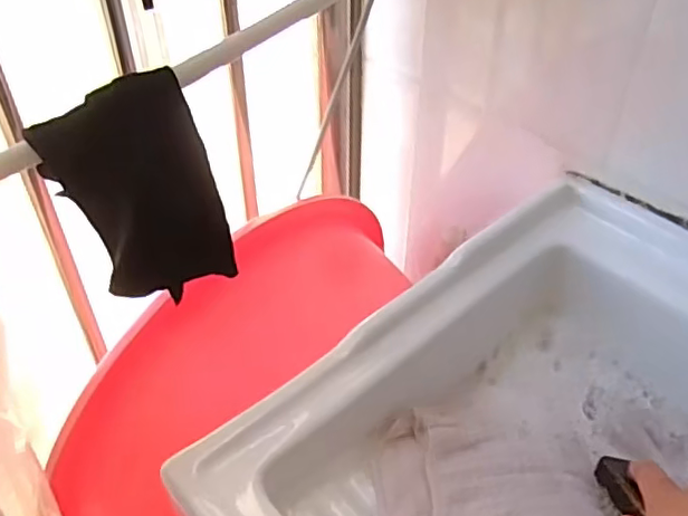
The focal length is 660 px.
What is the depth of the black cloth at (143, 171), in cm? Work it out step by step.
Endpoints: (86, 95), (182, 297)
Real span ≈ 15.7 cm
Span in pixels = √((182 - 86)² + (297 - 95)²) = 224 px
Distance = focal length · real span / span in pixels = 660 · 15.7 / 224 = 46.3 cm
